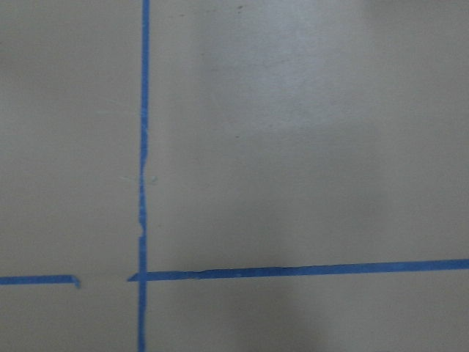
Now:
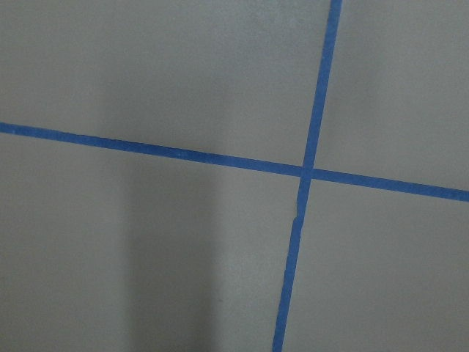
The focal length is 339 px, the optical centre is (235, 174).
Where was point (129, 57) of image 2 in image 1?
[332, 191]
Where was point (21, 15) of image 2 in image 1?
[234, 176]
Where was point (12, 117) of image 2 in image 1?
[238, 262]
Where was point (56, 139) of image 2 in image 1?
[281, 275]
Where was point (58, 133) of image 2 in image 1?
[281, 269]
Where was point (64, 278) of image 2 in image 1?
out of view
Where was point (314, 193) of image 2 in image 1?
out of view
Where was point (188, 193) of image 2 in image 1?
[416, 302]
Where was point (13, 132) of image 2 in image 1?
[240, 275]
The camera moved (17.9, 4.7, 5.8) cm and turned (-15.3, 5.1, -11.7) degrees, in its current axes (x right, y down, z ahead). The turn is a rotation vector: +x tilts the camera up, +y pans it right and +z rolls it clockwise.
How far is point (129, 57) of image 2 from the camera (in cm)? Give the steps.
In image 1: (332, 191)
Lens distortion: small
Without the rotation = (332, 191) rotated by (15.3, -5.1, 11.7) degrees = (305, 117)
Disparity in x = 305 - 129 = 176 px
Pixels from centre = 305 - 235 = 70 px
Depth = (focal length * move right - pixels from centre * move ahead) / disparity = (339 * 17.9 - 70 * 5.8) / 176 = (6068.1 - 406) / 176 = 5662.1 / 176 = 32.2 cm
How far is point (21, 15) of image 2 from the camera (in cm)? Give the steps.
In image 1: (234, 176)
Lens distortion: small
Without the rotation = (234, 176) rotated by (15.3, -5.1, 11.7) degrees = (212, 80)
Disparity in x = 212 - 21 = 191 px
Pixels from centre = 212 - 235 = -23 px
Depth = (focal length * move right - pixels from centre * move ahead) / disparity = (339 * 17.9 - (-23) * 5.8) / 191 = (6068.1 - (-133.4)) / 191 = 6201.5 / 191 = 32.5 cm
